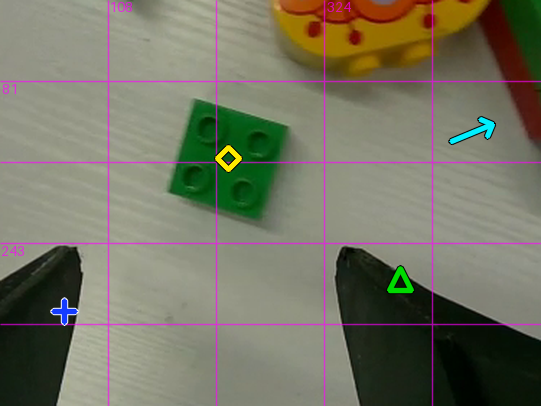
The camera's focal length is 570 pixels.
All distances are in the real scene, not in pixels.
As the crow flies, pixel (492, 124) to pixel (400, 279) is ten centimetres.
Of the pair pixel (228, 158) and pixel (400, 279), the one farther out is pixel (228, 158).
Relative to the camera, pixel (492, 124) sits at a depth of twenty centimetres.
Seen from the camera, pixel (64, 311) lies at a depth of thirteen centimetres.
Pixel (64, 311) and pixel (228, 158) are seven centimetres apart.
